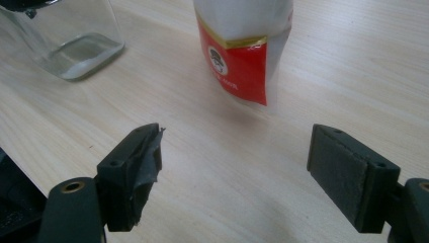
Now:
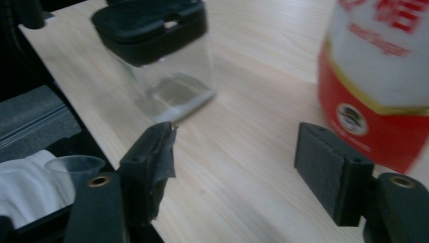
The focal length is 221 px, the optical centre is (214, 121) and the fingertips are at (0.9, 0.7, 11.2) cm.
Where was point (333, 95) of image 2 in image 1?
[204, 41]
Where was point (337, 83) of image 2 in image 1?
[201, 28]
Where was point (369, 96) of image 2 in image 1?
[217, 34]
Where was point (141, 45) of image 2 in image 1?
out of view
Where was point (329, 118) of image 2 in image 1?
[209, 66]
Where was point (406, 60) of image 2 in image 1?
out of view
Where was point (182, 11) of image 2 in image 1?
out of view
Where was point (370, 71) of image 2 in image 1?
[211, 9]
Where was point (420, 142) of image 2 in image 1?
[261, 70]
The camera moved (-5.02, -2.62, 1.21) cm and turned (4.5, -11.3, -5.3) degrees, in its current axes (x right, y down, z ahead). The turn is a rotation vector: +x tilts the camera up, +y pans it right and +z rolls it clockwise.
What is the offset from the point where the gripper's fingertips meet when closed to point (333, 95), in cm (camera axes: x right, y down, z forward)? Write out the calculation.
Same point in image 1: (204, 41)
Lens distortion: small
Corrected for the turn = (204, 41) rotated by (-4.5, 11.3, 5.3) degrees = (254, 61)
Disparity in x = 254 - 333 = -79 px
Pixels from centre = 254 - 214 = 40 px
Depth = (focal length × move right - pixels from centre × move ahead) / disparity = (221 × (-5.02) - 40 × 1.21) / (-79) = (-1109.42 - 48.4) / (-79) = -1157.82 / (-79) = 14.7 cm
Right of the camera = (x - centre x) × depth / focal length = (333 - 214) × 14.7 / 221 = 7.9 cm
Down from the camera = (y - centre y) × depth / focal length = (95 - 121) × 14.7 / 221 = -1.7 cm
Offset = (right, down, depth) - fingertips = (7.9, -1.7, 14.7) - (0.9, 0.7, 11.2) = (7.0, -2.4, 3.5) cm
Between the fingers? no
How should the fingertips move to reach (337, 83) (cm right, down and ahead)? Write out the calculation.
Same point in image 1: (201, 28)
Lens distortion: small
Corrected for the turn = (201, 28) rotated by (-4.5, 11.3, 5.3) degrees = (252, 48)
Disparity in x = 252 - 337 = -85 px
Pixels from centre = 252 - 214 = 38 px
Depth = (focal length × move right - pixels from centre × move ahead) / disparity = (221 × (-5.02) - 38 × 1.21) / (-85) = (-1109.42 - 45.98) / (-85) = -1155.4 / (-85) = 13.6 cm
Right of the camera = (x - centre x) × depth / focal length = (337 - 214) × 13.6 / 221 = 7.6 cm
Down from the camera = (y - centre y) × depth / focal length = (83 - 121) × 13.6 / 221 = -2.3 cm
Offset = (right, down, depth) - fingertips = (7.6, -2.3, 13.6) - (0.9, 0.7, 11.2) = (6.7, -3.0, 2.4) cm
Between the fingers? no
